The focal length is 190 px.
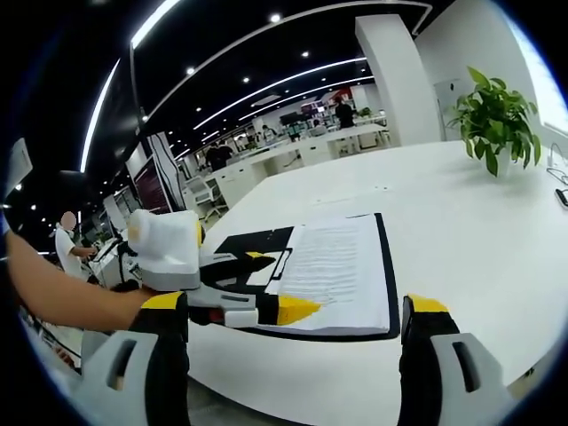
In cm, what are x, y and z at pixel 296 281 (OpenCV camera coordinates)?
(1.0, 11.5, 32.5)

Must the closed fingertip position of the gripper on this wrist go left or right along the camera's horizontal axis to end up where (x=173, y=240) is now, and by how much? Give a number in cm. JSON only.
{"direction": "left", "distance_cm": 10.8}

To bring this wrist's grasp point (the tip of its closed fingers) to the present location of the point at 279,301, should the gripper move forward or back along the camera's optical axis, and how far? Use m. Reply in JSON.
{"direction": "forward", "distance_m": 0.045}

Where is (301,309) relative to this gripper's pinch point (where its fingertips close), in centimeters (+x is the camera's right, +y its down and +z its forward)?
(0.6, 2.9, 4.5)

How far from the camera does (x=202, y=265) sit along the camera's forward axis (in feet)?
0.672

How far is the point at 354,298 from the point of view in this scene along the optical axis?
248 millimetres

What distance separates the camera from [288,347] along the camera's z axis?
0.728ft

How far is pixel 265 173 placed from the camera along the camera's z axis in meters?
3.069

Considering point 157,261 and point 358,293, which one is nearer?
point 157,261

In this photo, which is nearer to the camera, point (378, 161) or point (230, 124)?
point (378, 161)

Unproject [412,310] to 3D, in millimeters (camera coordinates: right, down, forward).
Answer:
(65, 49, 76)

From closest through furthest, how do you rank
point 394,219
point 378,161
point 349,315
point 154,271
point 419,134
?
point 154,271 < point 349,315 < point 394,219 < point 378,161 < point 419,134

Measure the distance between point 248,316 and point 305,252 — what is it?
0.251m

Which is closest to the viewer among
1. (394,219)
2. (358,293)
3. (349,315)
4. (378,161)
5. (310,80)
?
(349,315)

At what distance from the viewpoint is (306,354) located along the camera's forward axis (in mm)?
204

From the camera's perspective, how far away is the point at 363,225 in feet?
1.327

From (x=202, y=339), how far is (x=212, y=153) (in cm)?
536.5

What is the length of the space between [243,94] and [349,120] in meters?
2.992

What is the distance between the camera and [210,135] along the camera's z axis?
5403mm

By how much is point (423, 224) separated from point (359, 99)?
23.284ft

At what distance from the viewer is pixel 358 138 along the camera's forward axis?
14.422 ft

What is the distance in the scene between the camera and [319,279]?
311 mm

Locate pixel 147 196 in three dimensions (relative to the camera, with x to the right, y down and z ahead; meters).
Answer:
(-0.590, -0.088, 0.605)

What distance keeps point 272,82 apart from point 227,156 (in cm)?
242.6

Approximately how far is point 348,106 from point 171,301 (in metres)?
4.907

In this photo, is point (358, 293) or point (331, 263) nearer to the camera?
point (358, 293)

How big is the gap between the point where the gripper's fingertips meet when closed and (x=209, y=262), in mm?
139
